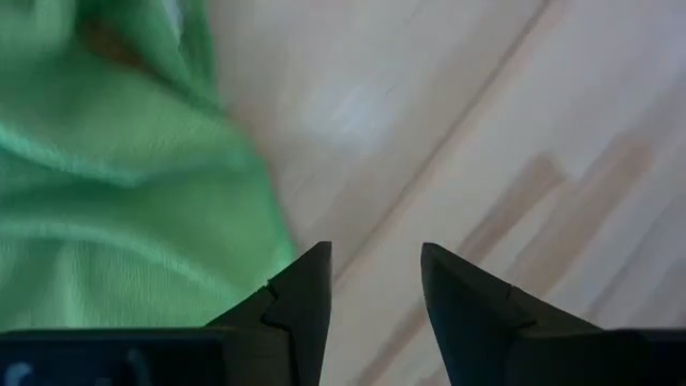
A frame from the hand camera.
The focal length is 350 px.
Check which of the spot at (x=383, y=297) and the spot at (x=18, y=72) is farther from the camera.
spot at (x=383, y=297)

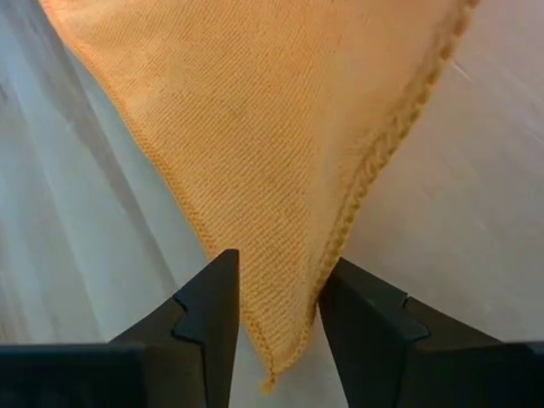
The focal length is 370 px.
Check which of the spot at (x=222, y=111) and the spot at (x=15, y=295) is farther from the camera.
spot at (x=15, y=295)

